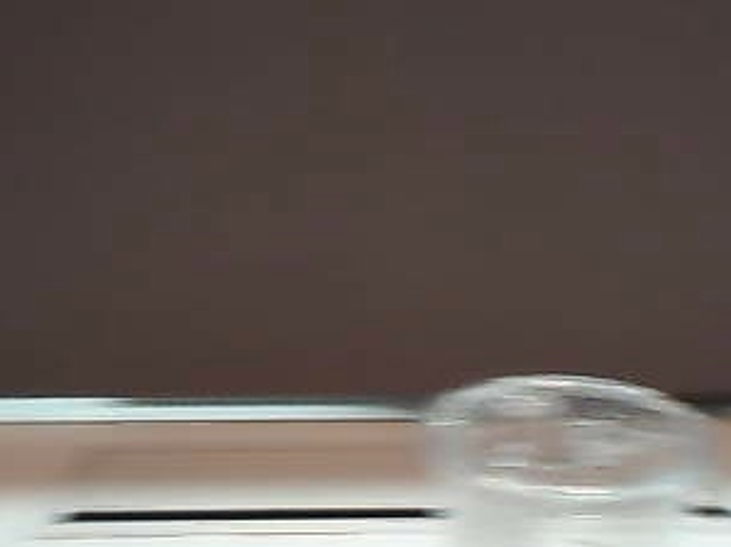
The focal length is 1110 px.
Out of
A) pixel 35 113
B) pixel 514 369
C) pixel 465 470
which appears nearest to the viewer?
pixel 465 470

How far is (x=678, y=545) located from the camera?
576 millimetres

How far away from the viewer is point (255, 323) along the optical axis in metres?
0.696

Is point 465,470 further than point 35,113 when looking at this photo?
No

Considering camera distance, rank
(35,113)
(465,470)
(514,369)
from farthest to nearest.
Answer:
(514,369)
(35,113)
(465,470)

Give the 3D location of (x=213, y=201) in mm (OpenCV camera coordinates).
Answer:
(-90, -42, 667)

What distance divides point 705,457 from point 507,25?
0.941 ft

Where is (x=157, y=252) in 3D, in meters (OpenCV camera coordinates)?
(-0.126, -0.012, 0.677)

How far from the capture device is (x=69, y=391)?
2.323ft

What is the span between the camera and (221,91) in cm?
64.5

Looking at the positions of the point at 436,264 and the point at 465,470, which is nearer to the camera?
the point at 465,470

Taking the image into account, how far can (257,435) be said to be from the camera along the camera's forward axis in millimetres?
716

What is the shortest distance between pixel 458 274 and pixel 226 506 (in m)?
0.202

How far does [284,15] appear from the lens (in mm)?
633

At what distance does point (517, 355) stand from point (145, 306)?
237 millimetres

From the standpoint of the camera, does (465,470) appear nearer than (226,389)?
Yes

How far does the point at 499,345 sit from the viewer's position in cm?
70.7

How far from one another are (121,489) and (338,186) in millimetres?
220

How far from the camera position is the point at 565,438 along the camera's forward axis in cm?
37.3

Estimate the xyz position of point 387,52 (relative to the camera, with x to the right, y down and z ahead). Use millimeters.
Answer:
(12, -123, 641)

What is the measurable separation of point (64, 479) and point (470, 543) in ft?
1.223

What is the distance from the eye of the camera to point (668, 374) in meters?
0.721

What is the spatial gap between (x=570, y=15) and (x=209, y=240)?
24.5cm
